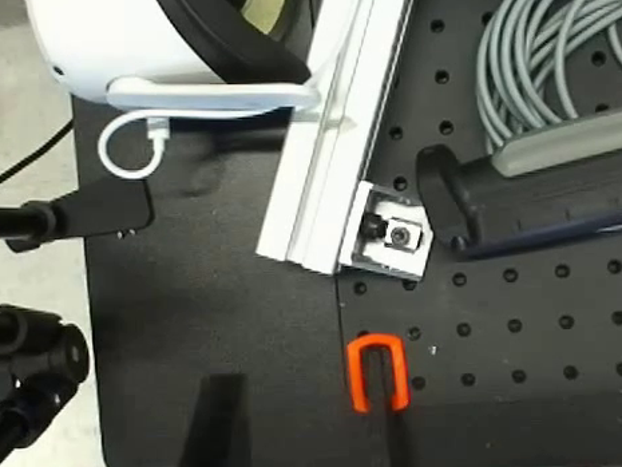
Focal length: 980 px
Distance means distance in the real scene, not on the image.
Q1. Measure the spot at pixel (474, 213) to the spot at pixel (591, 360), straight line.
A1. 10.4 cm

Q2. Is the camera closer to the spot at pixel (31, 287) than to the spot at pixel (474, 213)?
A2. no

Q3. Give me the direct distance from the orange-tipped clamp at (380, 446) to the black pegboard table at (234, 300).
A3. 12.2 cm

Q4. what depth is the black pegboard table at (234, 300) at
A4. 55.5 cm

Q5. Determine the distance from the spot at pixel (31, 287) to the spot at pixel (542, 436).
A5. 113.7 cm

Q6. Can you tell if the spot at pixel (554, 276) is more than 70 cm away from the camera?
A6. no

